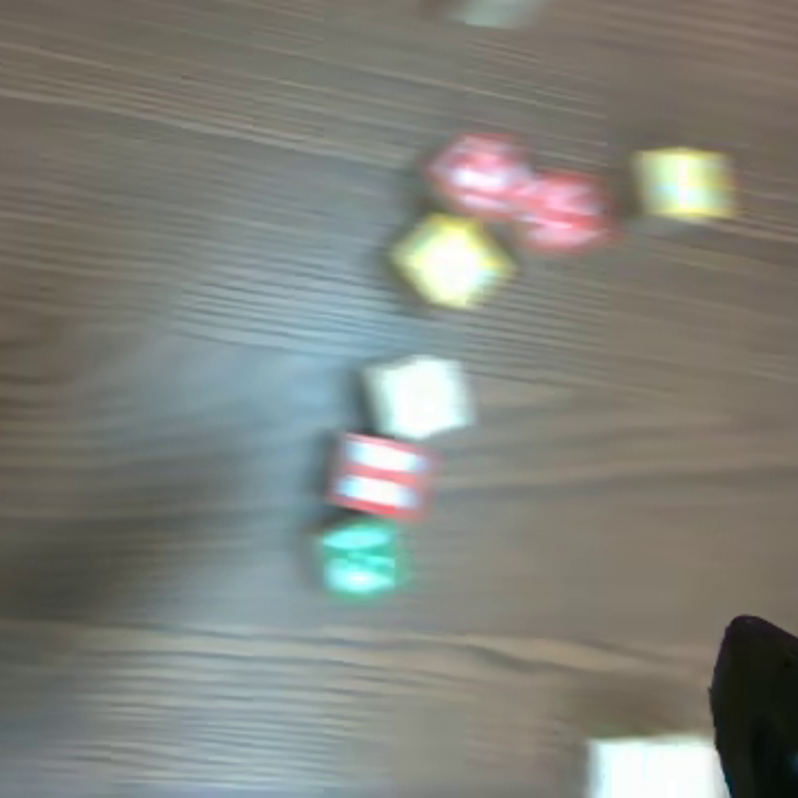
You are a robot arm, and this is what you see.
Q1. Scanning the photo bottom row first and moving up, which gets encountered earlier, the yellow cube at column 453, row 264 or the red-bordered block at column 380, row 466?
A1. the red-bordered block

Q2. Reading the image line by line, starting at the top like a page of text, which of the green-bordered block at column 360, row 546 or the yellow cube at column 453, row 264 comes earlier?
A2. the yellow cube

